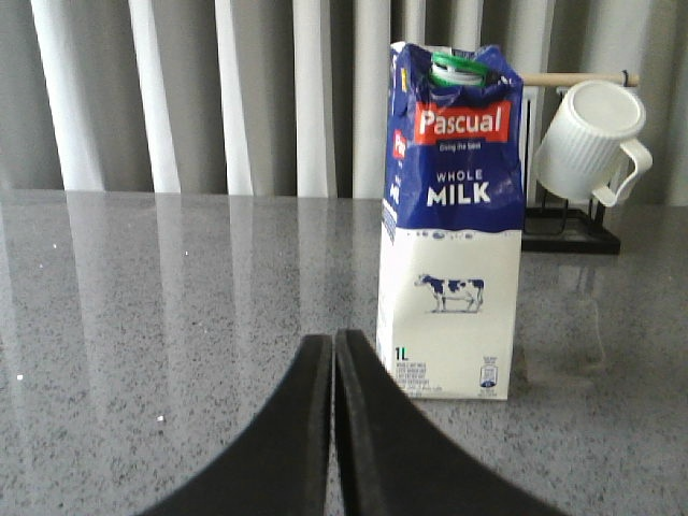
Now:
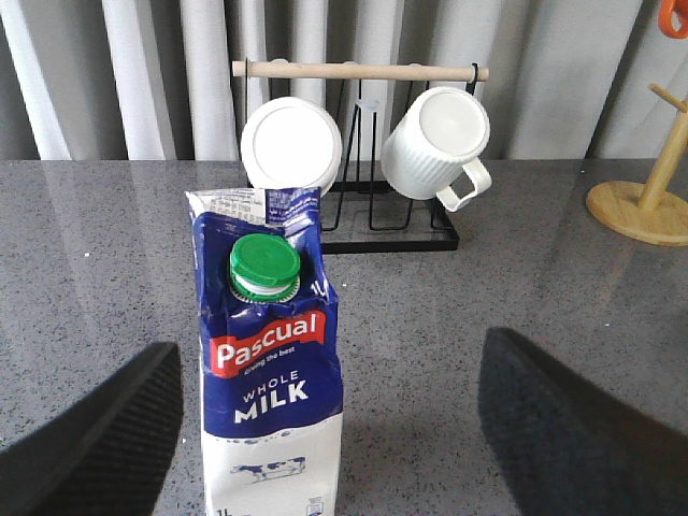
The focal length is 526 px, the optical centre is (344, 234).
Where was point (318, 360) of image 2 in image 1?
[500, 164]
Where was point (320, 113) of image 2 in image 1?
hidden
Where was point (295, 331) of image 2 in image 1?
[481, 126]
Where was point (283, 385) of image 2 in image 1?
[469, 182]
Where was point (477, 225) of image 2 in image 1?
[640, 241]
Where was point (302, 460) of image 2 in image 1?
[481, 286]
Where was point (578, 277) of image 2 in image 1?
out of view
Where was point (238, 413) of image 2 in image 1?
[430, 192]
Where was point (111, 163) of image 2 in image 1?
[283, 198]
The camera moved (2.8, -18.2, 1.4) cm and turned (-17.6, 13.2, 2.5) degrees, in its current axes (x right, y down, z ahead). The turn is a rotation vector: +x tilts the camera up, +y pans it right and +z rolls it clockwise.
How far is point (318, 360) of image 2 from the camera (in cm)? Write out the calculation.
In image 1: (500, 164)
Lens distortion: small
With the camera's turn undone = (500, 164) rotated by (17.6, -13.2, -2.5) degrees = (375, -12)
Parallax in y = -12 - 360 = -372 px
Pixels from centre = -12 - 234 = -246 px
Depth = (focal length * move down - pixels from centre * move ahead) / parallax = (526 * (-18.2) - (-246) * 1.4) / (-372) = (-9573.2 - (-344.4)) / (-372) = -9228.8 / (-372) = 24.8 cm
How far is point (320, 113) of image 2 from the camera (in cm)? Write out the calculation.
In image 1: hidden, so can't triangulate
Depth ~ 44.4 cm
